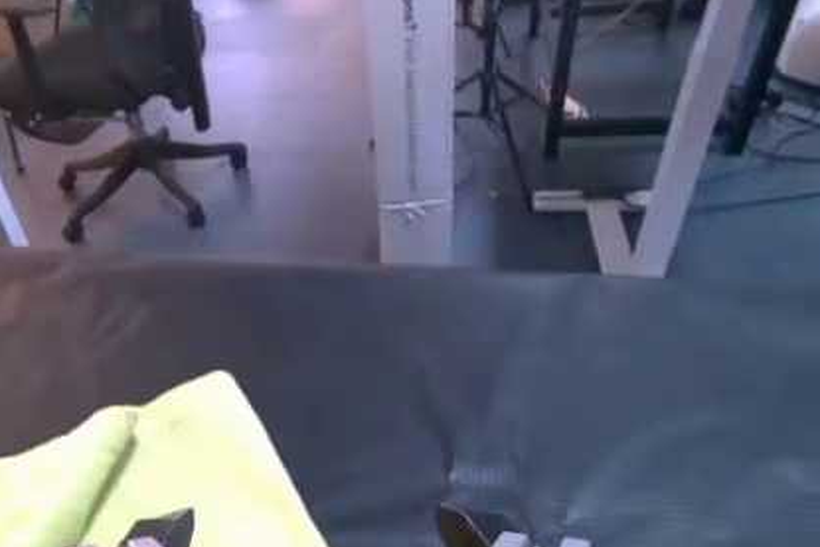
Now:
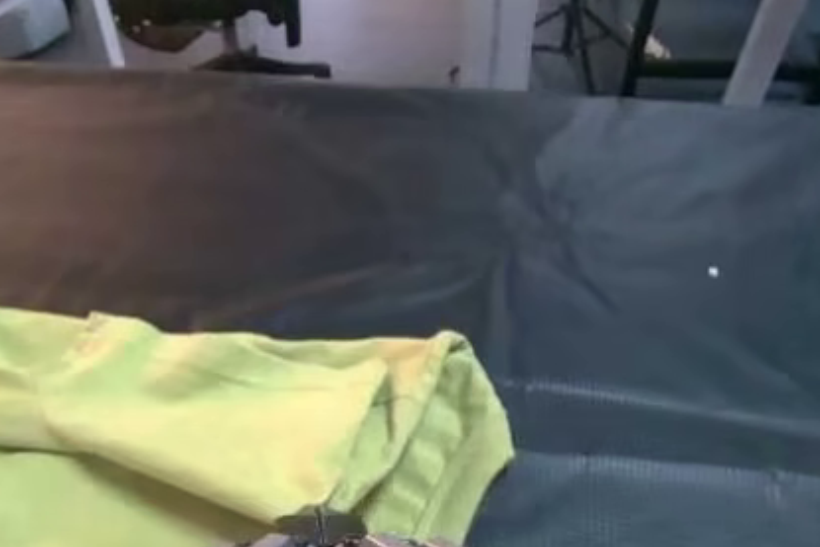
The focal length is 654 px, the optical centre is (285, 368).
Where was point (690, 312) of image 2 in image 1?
out of view
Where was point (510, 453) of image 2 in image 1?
out of view
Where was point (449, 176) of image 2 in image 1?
[360, 447]
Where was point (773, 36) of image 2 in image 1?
[703, 107]
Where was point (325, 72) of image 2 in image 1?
[241, 153]
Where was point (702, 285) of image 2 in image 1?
out of view
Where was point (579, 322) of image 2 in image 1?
out of view
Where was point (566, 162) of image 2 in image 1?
[537, 409]
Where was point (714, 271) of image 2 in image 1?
out of view
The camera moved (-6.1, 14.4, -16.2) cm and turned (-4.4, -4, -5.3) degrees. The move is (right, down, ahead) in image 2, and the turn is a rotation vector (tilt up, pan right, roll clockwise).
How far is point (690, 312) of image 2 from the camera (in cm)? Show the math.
Match in image 1: out of view, so can't triangulate
Depth ≈ 33.1 cm
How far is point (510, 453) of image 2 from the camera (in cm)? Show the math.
Match in image 1: out of view, so can't triangulate
Depth ≈ 28.2 cm
